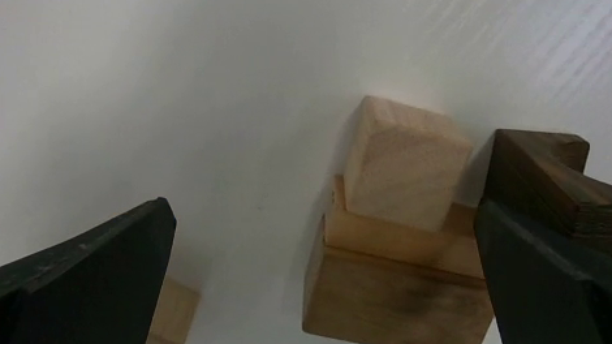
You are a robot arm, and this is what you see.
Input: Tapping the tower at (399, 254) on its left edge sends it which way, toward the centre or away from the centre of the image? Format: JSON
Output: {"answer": "away from the centre"}
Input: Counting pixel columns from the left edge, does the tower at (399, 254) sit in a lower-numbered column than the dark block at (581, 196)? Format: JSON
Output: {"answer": "yes"}
